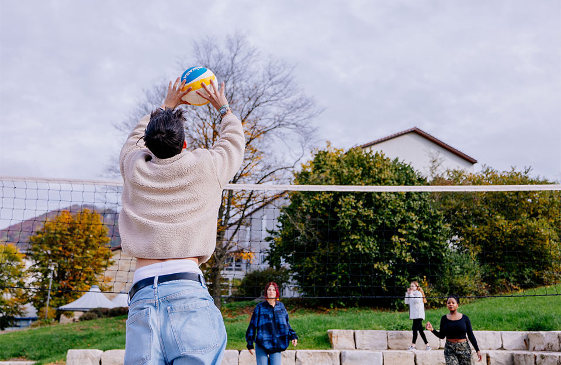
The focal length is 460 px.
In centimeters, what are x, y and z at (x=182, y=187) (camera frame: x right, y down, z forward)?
(-40, 2, 187)

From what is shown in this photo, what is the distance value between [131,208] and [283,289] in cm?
1484

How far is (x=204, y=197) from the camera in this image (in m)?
1.92

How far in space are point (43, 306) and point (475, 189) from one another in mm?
18410

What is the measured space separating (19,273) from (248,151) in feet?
36.6

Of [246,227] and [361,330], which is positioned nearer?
[361,330]

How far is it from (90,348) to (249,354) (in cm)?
308

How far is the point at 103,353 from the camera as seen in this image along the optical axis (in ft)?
25.4

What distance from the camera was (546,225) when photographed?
13516 mm

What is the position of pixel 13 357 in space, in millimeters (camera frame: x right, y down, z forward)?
(-5305, 3467, 9164)

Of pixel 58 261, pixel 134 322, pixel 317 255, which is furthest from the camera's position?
pixel 58 261

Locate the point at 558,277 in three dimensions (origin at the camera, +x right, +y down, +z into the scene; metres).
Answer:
(8.01, 2.74, 13.29)

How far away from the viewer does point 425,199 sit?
43.3ft

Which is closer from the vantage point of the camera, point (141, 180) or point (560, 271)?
point (141, 180)

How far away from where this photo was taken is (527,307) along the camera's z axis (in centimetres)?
996

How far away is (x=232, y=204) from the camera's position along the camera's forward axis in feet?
45.3

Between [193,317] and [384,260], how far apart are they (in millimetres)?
11096

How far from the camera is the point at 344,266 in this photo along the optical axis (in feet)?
39.7

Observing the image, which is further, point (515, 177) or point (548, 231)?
point (515, 177)

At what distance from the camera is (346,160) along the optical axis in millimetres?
14008

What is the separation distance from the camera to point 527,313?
9.29 metres

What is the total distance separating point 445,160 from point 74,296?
19325 millimetres

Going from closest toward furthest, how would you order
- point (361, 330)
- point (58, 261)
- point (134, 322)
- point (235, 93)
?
point (134, 322)
point (361, 330)
point (235, 93)
point (58, 261)
